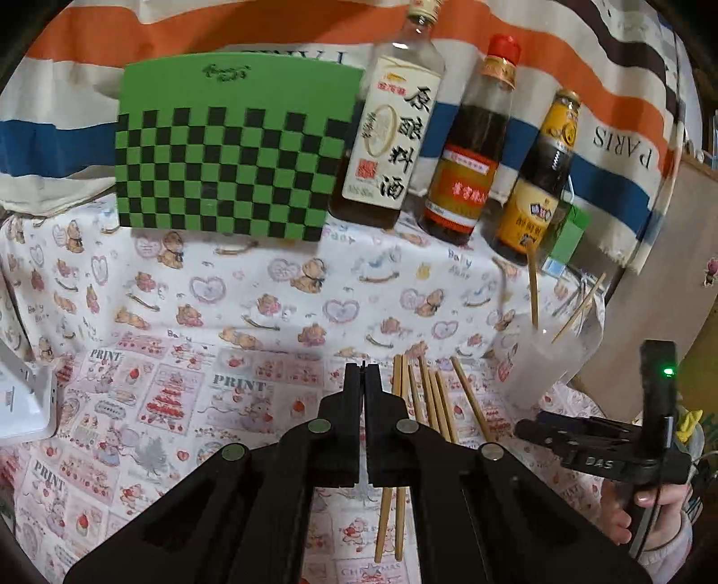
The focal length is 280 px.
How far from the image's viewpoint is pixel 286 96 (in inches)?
5.27

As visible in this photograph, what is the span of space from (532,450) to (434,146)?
36.5cm

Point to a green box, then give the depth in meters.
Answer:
(566,233), 0.289 meters

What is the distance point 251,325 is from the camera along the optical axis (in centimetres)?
26.8

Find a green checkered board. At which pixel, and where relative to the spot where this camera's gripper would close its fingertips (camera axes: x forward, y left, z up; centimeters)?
(225,166), offset (2.4, 8.8, 12.5)

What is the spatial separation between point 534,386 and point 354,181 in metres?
0.31

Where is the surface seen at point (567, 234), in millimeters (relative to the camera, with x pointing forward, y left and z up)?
(289, -288, 89)

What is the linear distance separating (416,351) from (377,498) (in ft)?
0.63

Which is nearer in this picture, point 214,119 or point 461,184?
point 214,119

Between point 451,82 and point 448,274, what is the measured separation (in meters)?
0.21

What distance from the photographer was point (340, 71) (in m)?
0.13

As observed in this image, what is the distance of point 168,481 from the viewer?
14.1 cm

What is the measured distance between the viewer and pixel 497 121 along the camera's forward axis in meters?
0.21

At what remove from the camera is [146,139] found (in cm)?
12.4

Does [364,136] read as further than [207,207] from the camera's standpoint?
Yes

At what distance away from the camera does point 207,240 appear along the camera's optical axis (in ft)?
0.67

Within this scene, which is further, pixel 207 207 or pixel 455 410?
pixel 455 410

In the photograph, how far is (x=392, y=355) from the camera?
33.4 centimetres

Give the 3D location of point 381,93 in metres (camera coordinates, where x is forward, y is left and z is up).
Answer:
(0.184, -0.020, 0.173)
